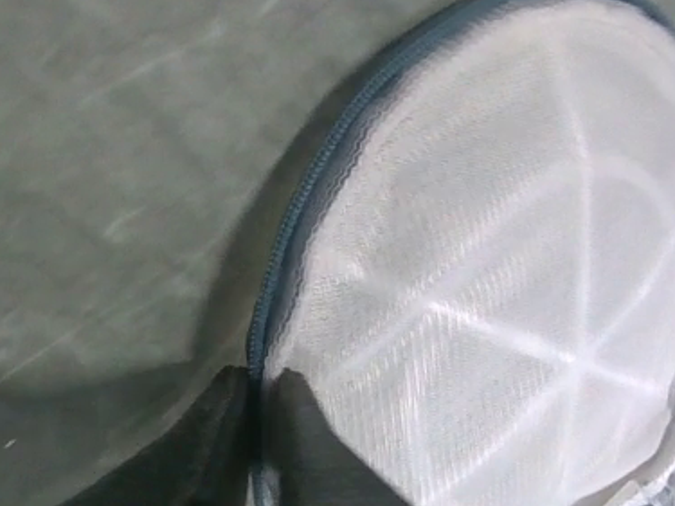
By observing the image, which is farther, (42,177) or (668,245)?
(668,245)

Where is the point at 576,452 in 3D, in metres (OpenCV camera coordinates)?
(0.064, 0.054, 0.211)

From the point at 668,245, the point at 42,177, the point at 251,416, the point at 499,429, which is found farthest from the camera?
the point at 668,245

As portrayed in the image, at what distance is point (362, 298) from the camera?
150 millimetres

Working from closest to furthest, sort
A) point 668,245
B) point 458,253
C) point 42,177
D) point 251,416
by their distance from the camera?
1. point 42,177
2. point 251,416
3. point 458,253
4. point 668,245

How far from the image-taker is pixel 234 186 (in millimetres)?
134

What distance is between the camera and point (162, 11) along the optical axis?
10.8cm

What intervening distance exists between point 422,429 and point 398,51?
0.258ft

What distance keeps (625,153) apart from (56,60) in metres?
0.140

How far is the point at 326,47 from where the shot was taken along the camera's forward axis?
134 millimetres

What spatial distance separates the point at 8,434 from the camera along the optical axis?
12.3 centimetres

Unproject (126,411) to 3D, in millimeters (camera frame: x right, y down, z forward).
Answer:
(-39, 29, 141)

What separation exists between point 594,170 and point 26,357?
0.132 metres

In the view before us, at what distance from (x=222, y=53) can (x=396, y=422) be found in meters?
0.084

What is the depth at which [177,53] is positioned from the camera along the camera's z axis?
0.370 ft

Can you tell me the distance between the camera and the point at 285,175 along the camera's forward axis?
0.466 feet

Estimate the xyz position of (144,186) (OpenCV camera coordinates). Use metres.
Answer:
(-0.030, -0.010, 0.120)

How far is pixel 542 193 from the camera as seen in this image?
174mm

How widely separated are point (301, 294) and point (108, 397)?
1.54 inches

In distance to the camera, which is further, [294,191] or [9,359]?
[294,191]

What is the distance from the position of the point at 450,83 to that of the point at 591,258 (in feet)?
0.212

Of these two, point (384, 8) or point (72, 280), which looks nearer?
point (72, 280)

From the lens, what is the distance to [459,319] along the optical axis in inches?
6.56
